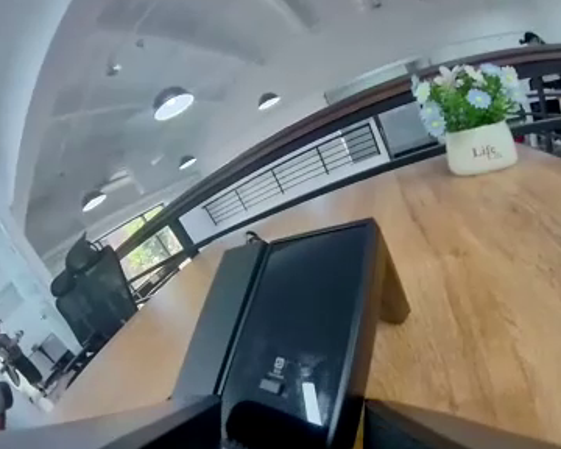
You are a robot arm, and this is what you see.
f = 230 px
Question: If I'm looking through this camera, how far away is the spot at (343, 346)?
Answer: 0.081 metres

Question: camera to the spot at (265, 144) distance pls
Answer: 0.761 metres

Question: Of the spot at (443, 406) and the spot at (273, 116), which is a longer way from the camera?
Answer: the spot at (273, 116)

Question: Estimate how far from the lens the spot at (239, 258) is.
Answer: 0.134 metres

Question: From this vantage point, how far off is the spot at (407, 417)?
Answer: 0.051 metres

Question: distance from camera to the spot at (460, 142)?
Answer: 0.335 metres

